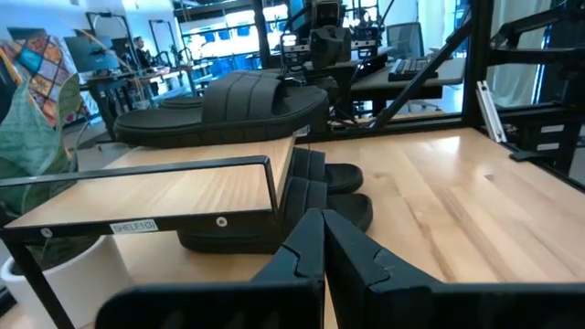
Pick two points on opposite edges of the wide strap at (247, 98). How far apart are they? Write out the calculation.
Real size ≈ 6.9 cm
Opposite edges: (204, 98), (274, 98)
Size in the image = 274 - 204 = 70 px
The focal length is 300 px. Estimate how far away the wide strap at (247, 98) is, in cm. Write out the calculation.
Distance from the camera = focal length × real size / size in the image = 300 × 6.9 / 70 = 29.6 cm
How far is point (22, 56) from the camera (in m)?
3.58
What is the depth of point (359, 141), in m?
0.70
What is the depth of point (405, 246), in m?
0.35
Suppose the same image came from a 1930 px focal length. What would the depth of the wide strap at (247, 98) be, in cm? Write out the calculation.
Distance from the camera = focal length × real size / size in the image = 1930 × 6.9 / 70 = 190.2 cm
